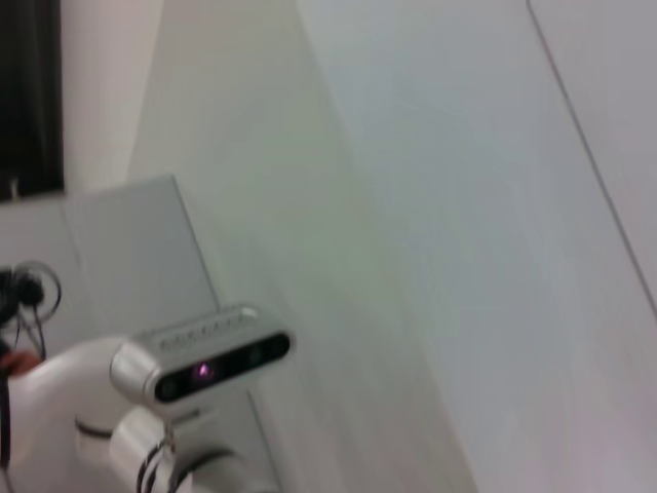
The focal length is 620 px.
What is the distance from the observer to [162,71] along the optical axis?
1221mm

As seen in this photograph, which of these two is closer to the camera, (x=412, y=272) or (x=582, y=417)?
(x=582, y=417)

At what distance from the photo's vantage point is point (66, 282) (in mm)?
1229

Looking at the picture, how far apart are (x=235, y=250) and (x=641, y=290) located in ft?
2.55

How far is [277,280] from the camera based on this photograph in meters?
1.00

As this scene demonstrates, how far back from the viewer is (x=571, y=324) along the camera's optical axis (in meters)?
0.52

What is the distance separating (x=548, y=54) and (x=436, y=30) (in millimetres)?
130

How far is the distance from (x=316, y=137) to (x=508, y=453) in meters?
0.43

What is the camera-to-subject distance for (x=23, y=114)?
103.02 inches

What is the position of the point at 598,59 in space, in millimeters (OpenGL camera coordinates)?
(181, 130, -431)

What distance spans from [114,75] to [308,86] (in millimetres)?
923

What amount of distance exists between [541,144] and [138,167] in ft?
4.08

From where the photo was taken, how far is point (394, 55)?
620mm

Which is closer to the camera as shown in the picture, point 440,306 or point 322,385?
point 440,306

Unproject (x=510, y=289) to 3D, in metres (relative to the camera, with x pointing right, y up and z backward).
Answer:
(0.160, -0.037, -0.569)

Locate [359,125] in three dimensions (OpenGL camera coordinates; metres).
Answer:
(0.027, 0.138, -0.700)

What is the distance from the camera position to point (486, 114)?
0.54m

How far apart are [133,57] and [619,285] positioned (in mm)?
1179

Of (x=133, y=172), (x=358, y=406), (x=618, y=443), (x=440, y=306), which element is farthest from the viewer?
(x=133, y=172)

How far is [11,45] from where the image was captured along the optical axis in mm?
2235

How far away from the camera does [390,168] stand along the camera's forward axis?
0.67 meters

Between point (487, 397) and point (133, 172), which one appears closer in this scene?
point (487, 397)

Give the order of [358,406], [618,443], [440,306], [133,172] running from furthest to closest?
1. [133,172]
2. [358,406]
3. [440,306]
4. [618,443]
